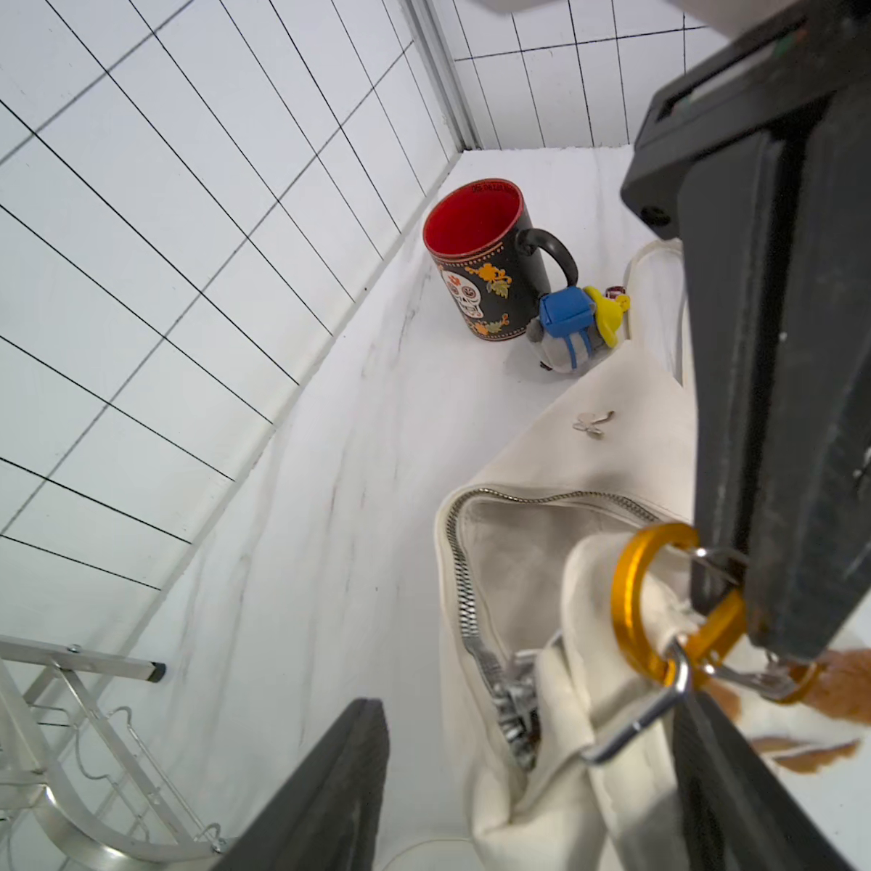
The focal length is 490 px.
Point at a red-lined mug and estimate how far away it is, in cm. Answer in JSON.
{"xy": [477, 225], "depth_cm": 50.9}
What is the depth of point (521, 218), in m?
0.432
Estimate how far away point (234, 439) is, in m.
0.554
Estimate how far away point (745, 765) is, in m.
0.069
